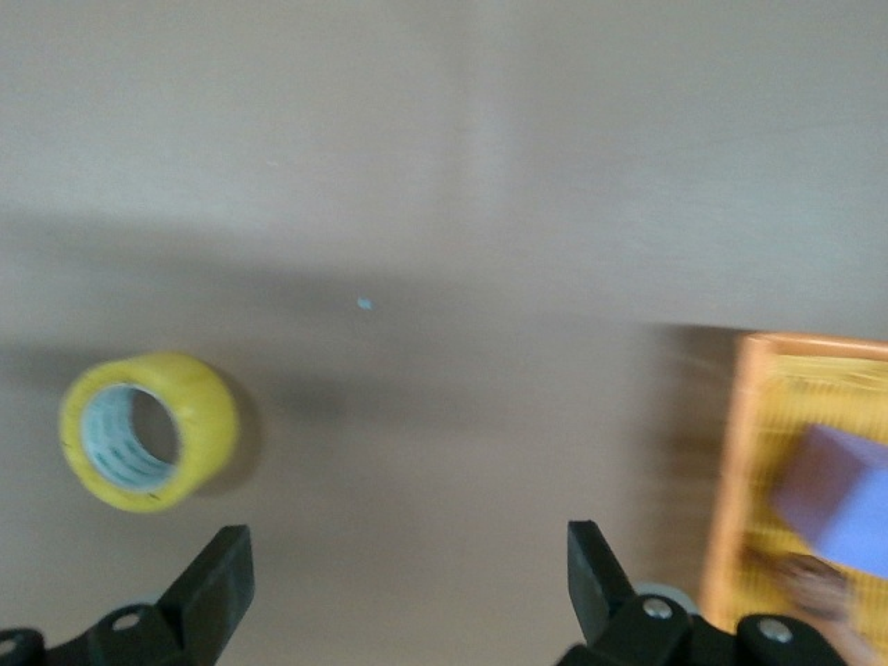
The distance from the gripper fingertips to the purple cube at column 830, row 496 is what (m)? Close to 0.277 m.
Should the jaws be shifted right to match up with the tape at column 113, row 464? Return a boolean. False
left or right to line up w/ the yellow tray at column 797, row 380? For the yellow tray at column 797, row 380, it's right.
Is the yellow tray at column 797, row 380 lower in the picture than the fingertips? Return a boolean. False.
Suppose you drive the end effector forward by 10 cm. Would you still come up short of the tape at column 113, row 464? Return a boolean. True
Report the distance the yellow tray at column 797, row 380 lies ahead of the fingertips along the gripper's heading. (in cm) Close to 17.8 cm.
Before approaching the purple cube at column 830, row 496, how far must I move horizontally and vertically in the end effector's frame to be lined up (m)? The gripper should go 0.235 m right and 0.050 m down.
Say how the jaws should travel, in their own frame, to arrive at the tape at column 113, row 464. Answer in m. In the end effector's frame, the offset from the fingertips to the tape at column 113, row 464 is 0.236 m left, 0.063 m down and 0.229 m forward.
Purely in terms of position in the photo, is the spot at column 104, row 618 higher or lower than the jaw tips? The spot at column 104, row 618 is lower in the photo.
